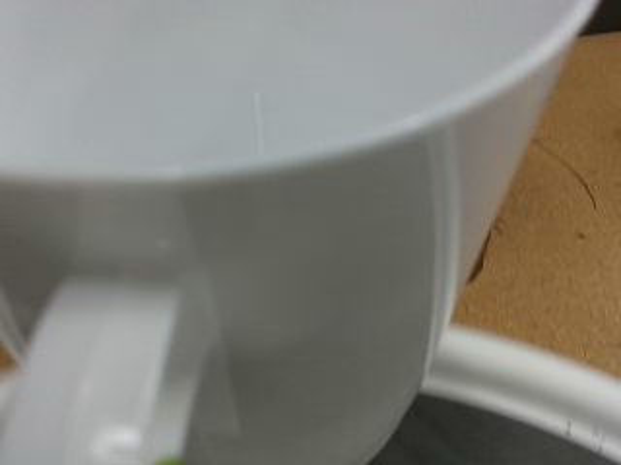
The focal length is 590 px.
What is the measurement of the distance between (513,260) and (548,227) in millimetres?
65

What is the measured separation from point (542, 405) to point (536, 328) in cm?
29.0

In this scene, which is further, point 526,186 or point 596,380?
point 526,186

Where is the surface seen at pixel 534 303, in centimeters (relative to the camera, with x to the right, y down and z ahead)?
(16.3, 5.4, 45.4)

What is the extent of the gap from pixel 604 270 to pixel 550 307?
7.5cm

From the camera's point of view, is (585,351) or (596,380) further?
(585,351)

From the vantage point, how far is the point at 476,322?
43.3 cm

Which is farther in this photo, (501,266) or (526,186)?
(526,186)

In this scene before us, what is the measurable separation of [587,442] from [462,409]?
0.032m

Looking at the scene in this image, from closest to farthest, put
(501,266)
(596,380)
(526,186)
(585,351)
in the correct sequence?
1. (596,380)
2. (585,351)
3. (501,266)
4. (526,186)

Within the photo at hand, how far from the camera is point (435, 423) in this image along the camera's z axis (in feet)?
0.525

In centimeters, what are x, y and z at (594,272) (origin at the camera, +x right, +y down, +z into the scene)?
(22.3, 3.3, 48.7)

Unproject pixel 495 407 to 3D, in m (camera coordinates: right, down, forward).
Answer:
(0.048, 0.048, 0.163)

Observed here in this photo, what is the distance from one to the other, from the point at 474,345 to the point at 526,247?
0.363 m

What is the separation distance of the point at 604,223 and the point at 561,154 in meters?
0.121

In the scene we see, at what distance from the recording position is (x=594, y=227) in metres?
0.536

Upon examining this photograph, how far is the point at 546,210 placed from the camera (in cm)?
55.2

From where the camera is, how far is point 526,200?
1.843 ft

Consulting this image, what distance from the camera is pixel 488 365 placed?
0.166m

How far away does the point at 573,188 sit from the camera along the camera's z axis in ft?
1.914

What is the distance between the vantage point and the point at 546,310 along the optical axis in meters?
0.448

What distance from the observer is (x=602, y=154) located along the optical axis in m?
0.643

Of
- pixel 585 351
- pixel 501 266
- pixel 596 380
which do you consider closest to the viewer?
pixel 596 380
